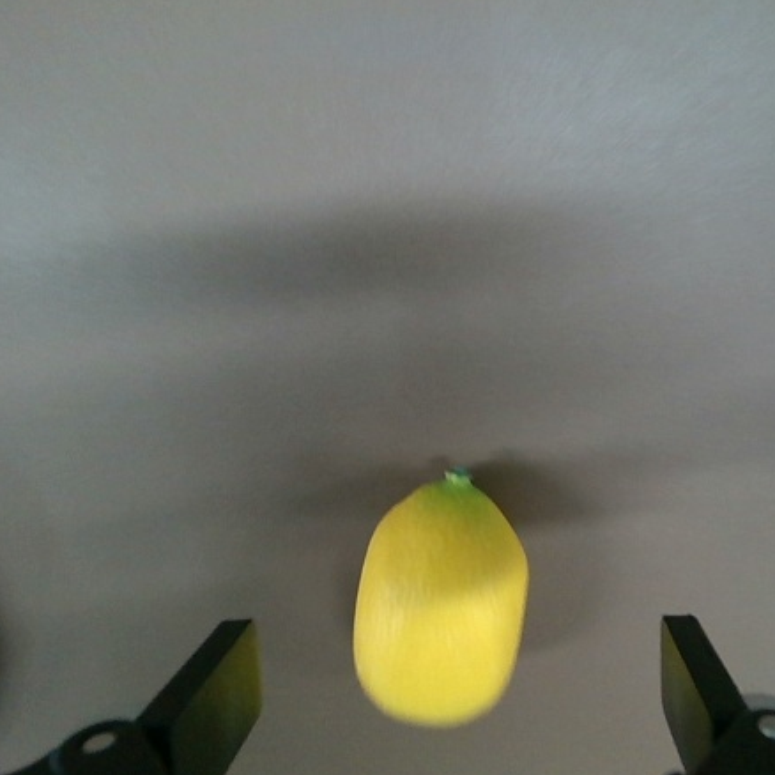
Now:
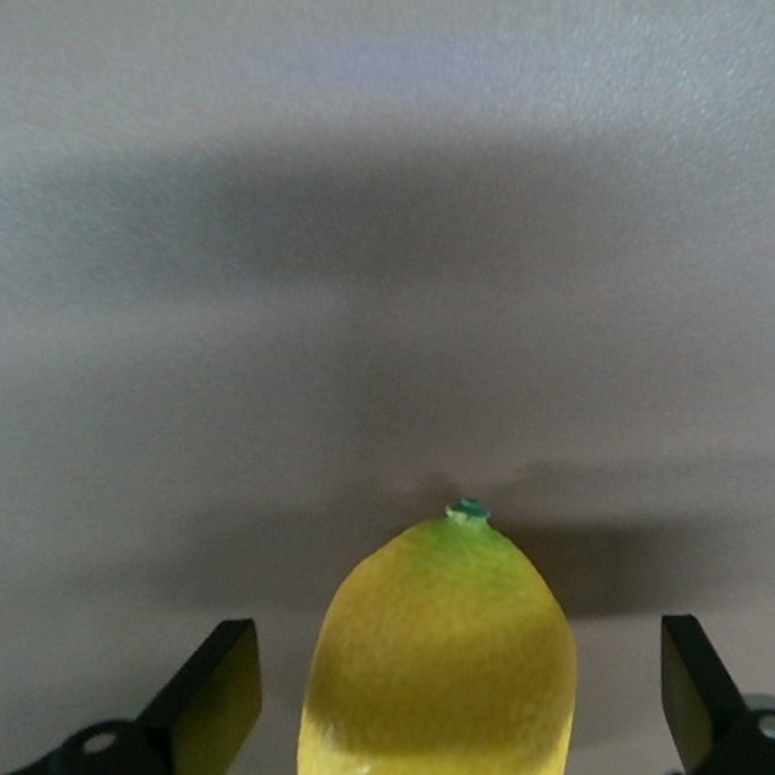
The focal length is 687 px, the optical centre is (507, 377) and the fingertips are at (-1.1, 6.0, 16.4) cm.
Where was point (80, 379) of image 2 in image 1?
[170, 382]
